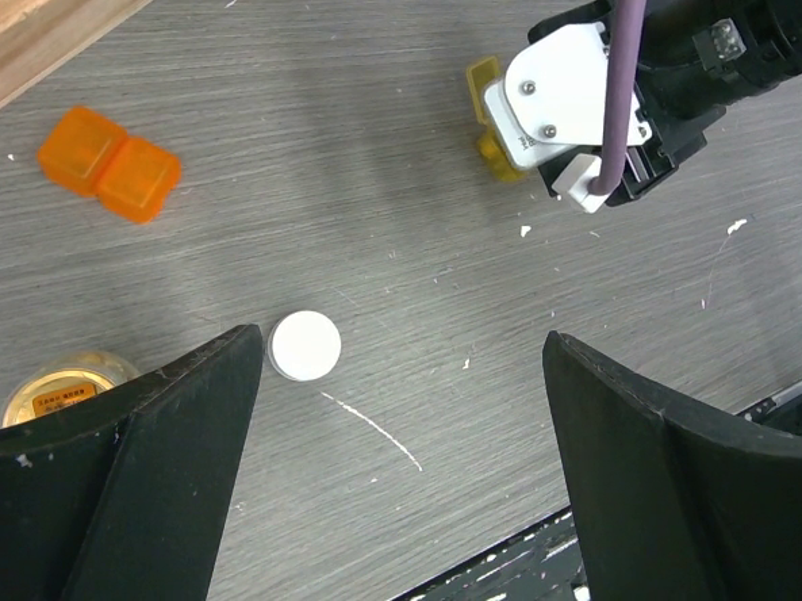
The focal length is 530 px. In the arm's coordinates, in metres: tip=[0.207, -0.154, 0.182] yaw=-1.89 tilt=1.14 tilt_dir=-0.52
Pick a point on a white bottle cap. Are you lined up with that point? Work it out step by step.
White bottle cap: pixel (304, 344)
Spot straight below the gripper: (288, 365)
Offset right in the picture: about 0.009 m
Offset up in the picture: about 0.011 m
Picture right, in the arm's axes = (cos(yaw), sin(yaw)) = (cos(-1.89), sin(-1.89)) = (-0.314, -0.949)
Picture up, in the arm's axes = (-sin(yaw), cos(yaw)) = (0.949, -0.314)
Move = offset right * picture right + offset up * picture up = 0.009 * (-0.314, -0.949) + 0.011 * (0.949, -0.314) = (0.008, -0.012) m
New position = tip + move = (0.207, -0.154) + (0.008, -0.012) = (0.215, -0.166) m
Length of the move = sqrt(0.008^2 + (-0.012)^2) = 0.014 m
Lined up (within 0.02 m)? 0.014 < 0.02, so yes
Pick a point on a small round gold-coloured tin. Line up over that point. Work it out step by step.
Small round gold-coloured tin: pixel (73, 378)
Spot straight below the gripper: (288, 365)
Offset right in the picture: about -0.089 m
Offset up in the picture: about -0.012 m
Picture right, in the arm's axes = (cos(yaw), sin(yaw)) = (cos(-1.89), sin(-1.89)) = (-0.314, -0.949)
Picture up, in the arm's axes = (-sin(yaw), cos(yaw)) = (0.949, -0.314)
Move = offset right * picture right + offset up * picture up = -0.089 * (-0.314, -0.949) + (-0.012) * (0.949, -0.314) = (0.017, 0.088) m
New position = tip + move = (0.207, -0.154) + (0.017, 0.088) = (0.224, -0.066) m
Length of the move = sqrt(0.017^2 + 0.088^2) = 0.090 m
Already lined up (within 0.02 m)? 0.090 >= 0.02, so no
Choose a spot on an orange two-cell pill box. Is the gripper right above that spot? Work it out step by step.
Orange two-cell pill box: pixel (88, 154)
Spot straight below the gripper: (288, 365)
Offset right in the picture: about -0.107 m
Offset up in the picture: about 0.096 m
Picture right, in the arm's axes = (cos(yaw), sin(yaw)) = (cos(-1.89), sin(-1.89)) = (-0.314, -0.949)
Picture up, in the arm's axes = (-sin(yaw), cos(yaw)) = (0.949, -0.314)
Move = offset right * picture right + offset up * picture up = -0.107 * (-0.314, -0.949) + 0.096 * (0.949, -0.314) = (0.125, 0.071) m
New position = tip + move = (0.207, -0.154) + (0.125, 0.071) = (0.332, -0.083) m
Length of the move = sqrt(0.125^2 + 0.071^2) = 0.144 m
Lined up (within 0.02 m)? 0.144 >= 0.02, so no
